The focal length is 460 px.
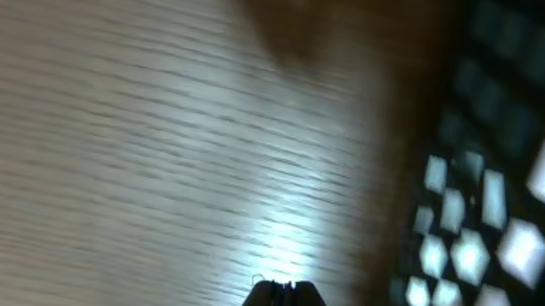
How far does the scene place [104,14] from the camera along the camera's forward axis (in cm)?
12.1

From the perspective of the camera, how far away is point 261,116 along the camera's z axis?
0.432 feet

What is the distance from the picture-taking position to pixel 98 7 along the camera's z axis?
0.12m

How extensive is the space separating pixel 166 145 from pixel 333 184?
0.05 meters

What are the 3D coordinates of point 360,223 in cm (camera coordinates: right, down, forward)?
(2.8, 2.2, 14.7)

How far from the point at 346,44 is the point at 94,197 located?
0.09 meters

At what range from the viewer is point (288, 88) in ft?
0.42

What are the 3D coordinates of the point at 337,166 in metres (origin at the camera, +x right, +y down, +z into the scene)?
(0.020, 0.004, 0.138)

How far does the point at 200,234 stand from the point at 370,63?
0.252ft

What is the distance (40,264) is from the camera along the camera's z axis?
0.16m

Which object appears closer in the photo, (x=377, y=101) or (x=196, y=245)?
(x=377, y=101)

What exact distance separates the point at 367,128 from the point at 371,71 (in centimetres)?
1.7

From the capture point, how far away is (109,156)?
140 mm

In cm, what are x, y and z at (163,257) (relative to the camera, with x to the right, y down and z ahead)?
(-3.7, 3.5, 15.7)

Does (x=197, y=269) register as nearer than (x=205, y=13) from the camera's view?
No

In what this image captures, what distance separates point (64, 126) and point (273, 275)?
0.270 ft

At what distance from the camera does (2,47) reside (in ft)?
0.41

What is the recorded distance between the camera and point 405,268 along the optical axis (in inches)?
5.83

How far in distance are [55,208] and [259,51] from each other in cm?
8.5

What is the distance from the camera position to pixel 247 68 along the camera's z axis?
0.412 feet
